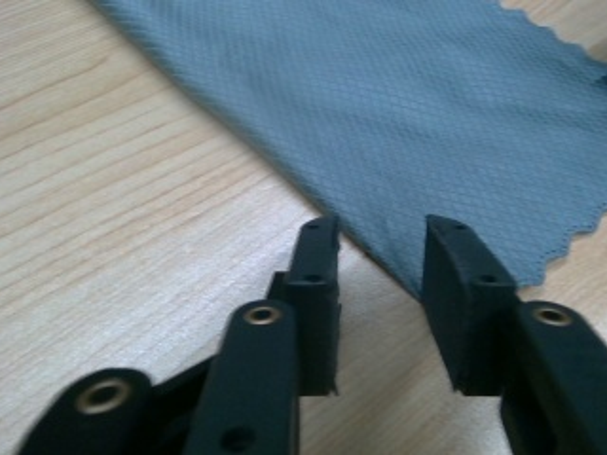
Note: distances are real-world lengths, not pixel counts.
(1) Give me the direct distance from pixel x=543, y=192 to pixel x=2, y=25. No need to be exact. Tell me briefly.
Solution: Pixel x=543, y=192 and pixel x=2, y=25 are 212 millimetres apart.
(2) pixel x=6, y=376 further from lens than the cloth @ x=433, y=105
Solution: no
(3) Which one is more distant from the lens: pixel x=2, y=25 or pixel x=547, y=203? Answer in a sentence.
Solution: Of pixel x=2, y=25 and pixel x=547, y=203, the one sitting further away is pixel x=2, y=25.
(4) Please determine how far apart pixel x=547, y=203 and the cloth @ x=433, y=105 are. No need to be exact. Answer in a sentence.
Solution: The distance of pixel x=547, y=203 from the cloth @ x=433, y=105 is about 47 millimetres.
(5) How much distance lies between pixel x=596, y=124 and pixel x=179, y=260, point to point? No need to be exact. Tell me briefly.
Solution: The distance separating pixel x=596, y=124 and pixel x=179, y=260 is roughly 143 millimetres.
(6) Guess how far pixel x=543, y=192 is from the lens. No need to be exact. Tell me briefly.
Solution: The range from the camera to pixel x=543, y=192 is 120 millimetres.
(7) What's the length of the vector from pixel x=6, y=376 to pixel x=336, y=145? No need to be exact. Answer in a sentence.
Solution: Pixel x=336, y=145 lies at a distance from pixel x=6, y=376 of about 108 millimetres.
